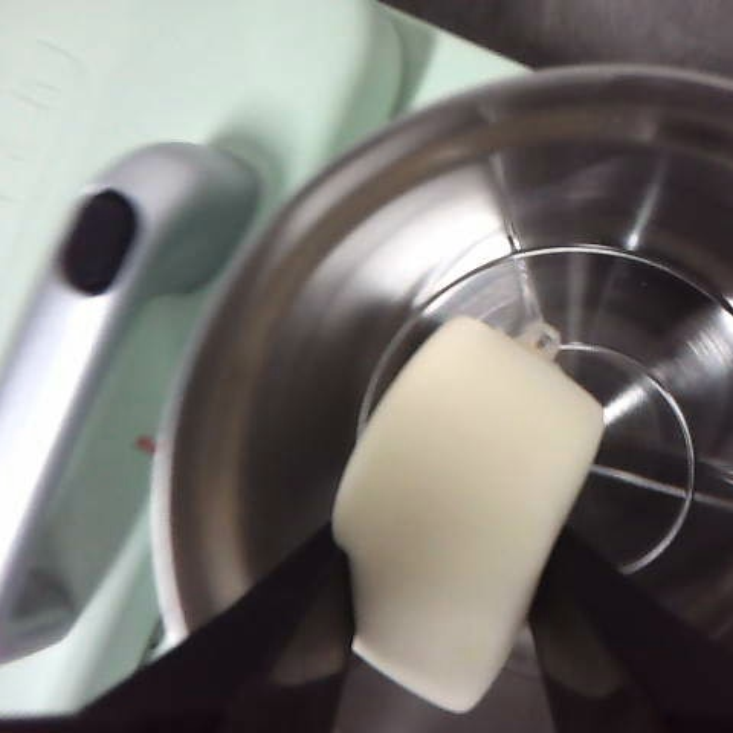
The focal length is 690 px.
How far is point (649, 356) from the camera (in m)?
0.18
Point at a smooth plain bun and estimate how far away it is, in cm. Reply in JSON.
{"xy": [464, 512], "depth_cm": 9.6}
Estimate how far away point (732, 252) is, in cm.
15.1
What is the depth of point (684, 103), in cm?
12.4
